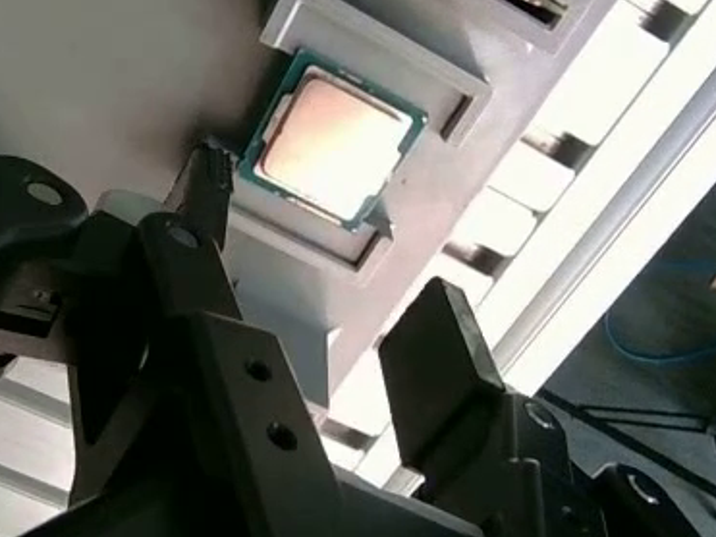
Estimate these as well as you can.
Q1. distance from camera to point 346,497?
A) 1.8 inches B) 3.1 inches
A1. B)

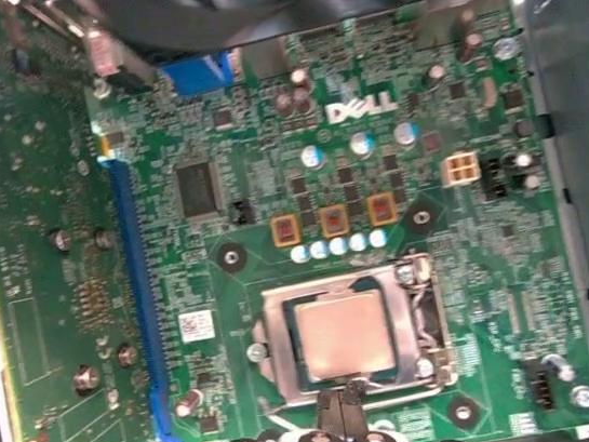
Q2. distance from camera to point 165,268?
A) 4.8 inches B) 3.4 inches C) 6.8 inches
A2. C)

